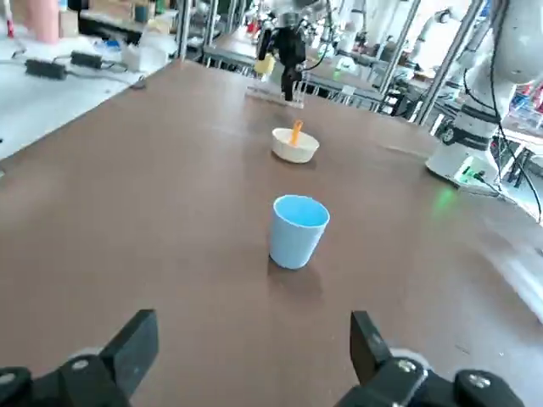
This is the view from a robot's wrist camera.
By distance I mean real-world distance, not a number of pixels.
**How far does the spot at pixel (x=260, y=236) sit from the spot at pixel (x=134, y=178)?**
About 24.4 centimeters

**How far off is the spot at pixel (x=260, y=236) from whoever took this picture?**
About 51.5 centimeters

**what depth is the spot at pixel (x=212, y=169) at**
About 66.3 centimeters

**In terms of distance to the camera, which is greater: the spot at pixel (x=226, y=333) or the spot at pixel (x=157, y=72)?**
The spot at pixel (x=157, y=72)

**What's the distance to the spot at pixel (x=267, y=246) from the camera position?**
About 50.0 centimeters

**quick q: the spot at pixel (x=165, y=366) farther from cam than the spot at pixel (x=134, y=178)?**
Nope

